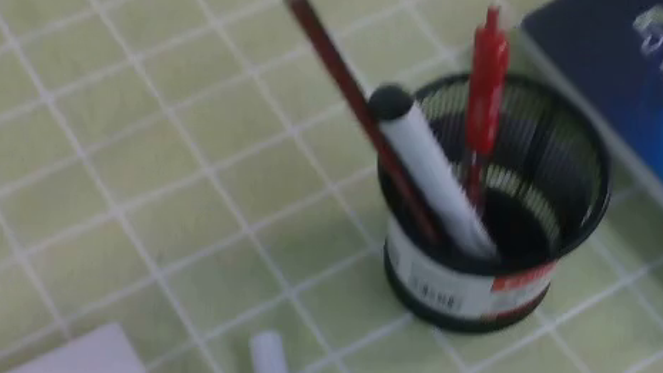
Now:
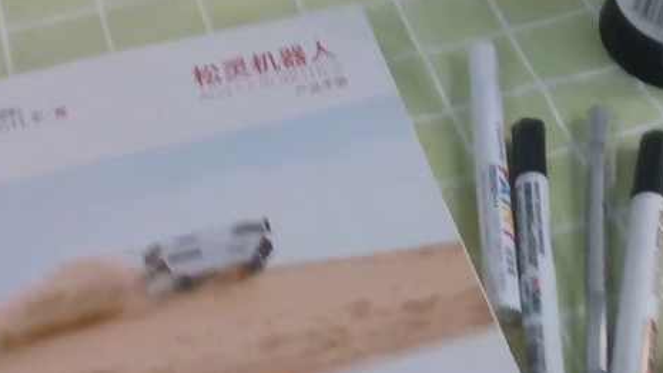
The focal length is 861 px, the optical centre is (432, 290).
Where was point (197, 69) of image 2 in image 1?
out of view
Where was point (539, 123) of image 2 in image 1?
out of view
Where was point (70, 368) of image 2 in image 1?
out of view
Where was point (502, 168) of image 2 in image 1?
out of view
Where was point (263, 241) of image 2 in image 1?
out of view
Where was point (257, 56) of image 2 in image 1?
out of view
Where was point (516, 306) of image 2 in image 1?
out of view
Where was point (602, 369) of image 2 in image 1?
out of view
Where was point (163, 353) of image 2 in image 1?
out of view
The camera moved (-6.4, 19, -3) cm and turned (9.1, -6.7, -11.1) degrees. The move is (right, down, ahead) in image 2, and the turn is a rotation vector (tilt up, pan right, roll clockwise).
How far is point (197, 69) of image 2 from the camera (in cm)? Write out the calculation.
Match in image 1: out of view, so can't triangulate
Estimated depth ~ 39.6 cm
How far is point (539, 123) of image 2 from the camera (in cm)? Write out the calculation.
Match in image 1: out of view, so can't triangulate
Estimated depth ~ 39.6 cm
